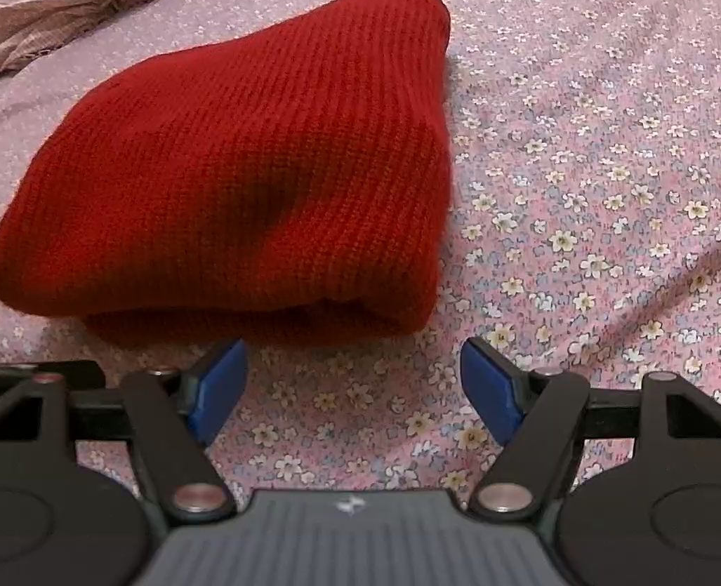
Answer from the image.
The depth of pixel x=592, y=217 is 8.8 inches.
The depth of pixel x=7, y=13 is 23.6 inches.
The depth of pixel x=96, y=332 is 9.9 inches.
The depth of pixel x=413, y=112 is 7.7 inches.
The depth of pixel x=415, y=438 is 7.9 inches.
